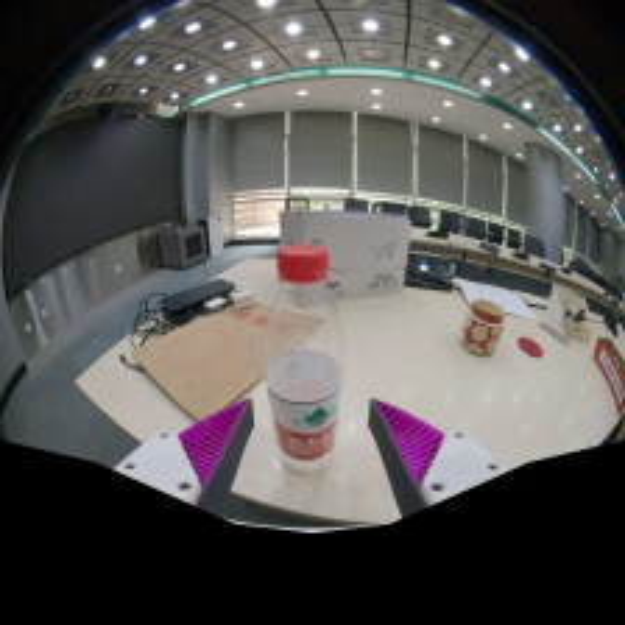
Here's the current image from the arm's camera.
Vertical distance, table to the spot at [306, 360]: 6.1 inches.
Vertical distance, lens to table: 10.0 inches.
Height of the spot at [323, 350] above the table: 6.4 inches.
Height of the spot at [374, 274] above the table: 2.8 inches.
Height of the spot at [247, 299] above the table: 0.9 inches.
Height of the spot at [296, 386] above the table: 5.3 inches.
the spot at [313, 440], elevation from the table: 2.8 inches.
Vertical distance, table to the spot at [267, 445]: 0.0 inches.
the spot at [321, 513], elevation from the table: 0.0 inches.
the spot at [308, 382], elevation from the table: 5.5 inches.
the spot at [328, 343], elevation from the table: 6.5 inches.
